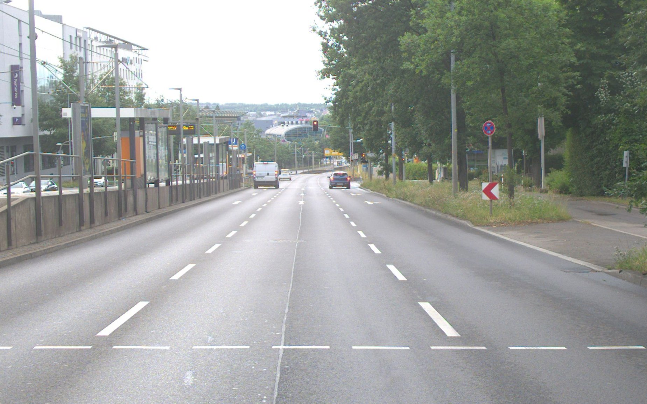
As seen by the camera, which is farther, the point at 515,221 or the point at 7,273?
the point at 515,221

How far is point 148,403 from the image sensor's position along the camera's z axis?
8.10m

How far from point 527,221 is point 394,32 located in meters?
12.0

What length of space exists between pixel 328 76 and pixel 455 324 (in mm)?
66956

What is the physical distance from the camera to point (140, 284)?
16.7m

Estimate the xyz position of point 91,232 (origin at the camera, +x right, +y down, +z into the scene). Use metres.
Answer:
(-5.48, 0.72, 28.29)

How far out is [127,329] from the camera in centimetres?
1199

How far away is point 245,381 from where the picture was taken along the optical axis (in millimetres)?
9052

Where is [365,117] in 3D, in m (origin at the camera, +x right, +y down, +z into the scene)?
(2.78, -5.55, 79.20)

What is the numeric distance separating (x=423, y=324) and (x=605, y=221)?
23.3 meters

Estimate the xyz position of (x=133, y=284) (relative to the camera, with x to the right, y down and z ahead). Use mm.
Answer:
(-2653, 1138, 16690)

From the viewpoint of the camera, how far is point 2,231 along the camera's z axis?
2119cm

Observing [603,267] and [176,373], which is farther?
[603,267]

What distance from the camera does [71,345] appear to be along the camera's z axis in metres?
10.9

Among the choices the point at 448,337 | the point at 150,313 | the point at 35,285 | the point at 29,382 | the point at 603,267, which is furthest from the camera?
the point at 603,267

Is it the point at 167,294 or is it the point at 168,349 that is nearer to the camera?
the point at 168,349

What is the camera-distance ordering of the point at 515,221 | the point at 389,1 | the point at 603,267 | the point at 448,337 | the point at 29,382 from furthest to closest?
the point at 389,1, the point at 515,221, the point at 603,267, the point at 448,337, the point at 29,382

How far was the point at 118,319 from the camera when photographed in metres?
12.8

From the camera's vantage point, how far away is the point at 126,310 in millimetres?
13500

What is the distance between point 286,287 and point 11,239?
298 inches

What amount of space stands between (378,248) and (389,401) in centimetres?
1672

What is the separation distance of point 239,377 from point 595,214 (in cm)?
3054

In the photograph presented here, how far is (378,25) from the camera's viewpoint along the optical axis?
1725 inches
